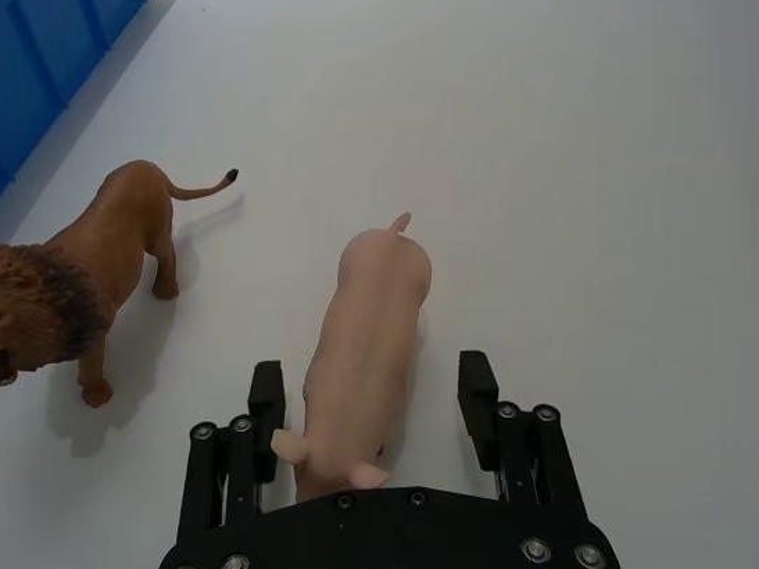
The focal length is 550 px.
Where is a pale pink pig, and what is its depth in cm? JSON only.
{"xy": [371, 332], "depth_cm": 15.6}
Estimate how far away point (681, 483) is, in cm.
17.5
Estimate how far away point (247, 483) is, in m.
0.128
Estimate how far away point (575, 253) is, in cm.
22.8
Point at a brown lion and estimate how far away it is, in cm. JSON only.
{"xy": [65, 285], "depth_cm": 14.0}
